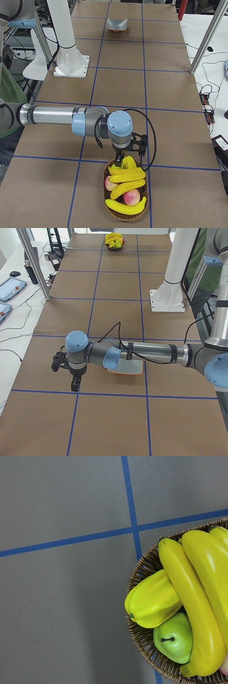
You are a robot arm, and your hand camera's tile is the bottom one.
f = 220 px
How wide is the star fruit at (x=152, y=599) where the fingers would close on it in m? Answer in JSON. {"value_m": 0.069}
Compute the depth of the star fruit at (x=152, y=599) in camera coordinates. Use m. Answer in JSON. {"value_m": 0.290}
Please tell me the depth of the green fruit at (x=173, y=637) as seen from the camera. Use m. Answer in JSON. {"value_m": 0.288}
What is the Euclidean distance between the green fruit at (x=173, y=637) and the star fruit at (x=152, y=599) in m? Answer in JSON. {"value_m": 0.056}
